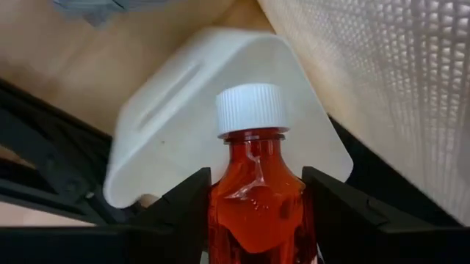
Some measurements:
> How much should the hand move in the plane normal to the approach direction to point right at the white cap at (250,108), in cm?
0.5 centimeters left / 3.4 centimeters up
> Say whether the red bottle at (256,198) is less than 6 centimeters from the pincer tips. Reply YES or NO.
YES
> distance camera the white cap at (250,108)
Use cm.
8.6 centimeters
